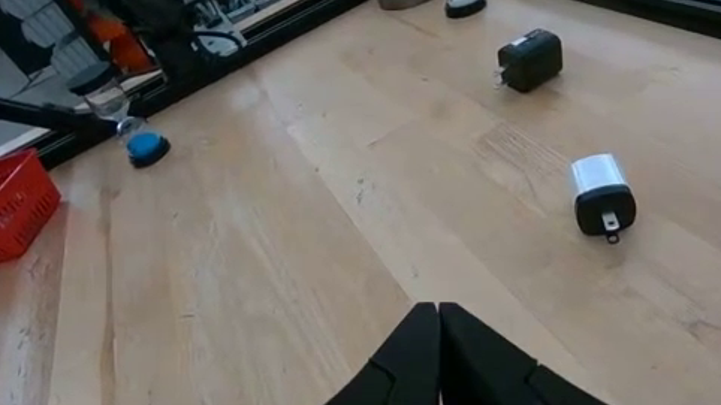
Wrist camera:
Planning a pinch grasp on the white plug near column 603, row 196: how wide is it, in mm? Leave out the unit.
28
As seen in the photo, which lies farther from the camera: the black plug near column 531, row 60 or the white plug near column 603, row 196?
black plug
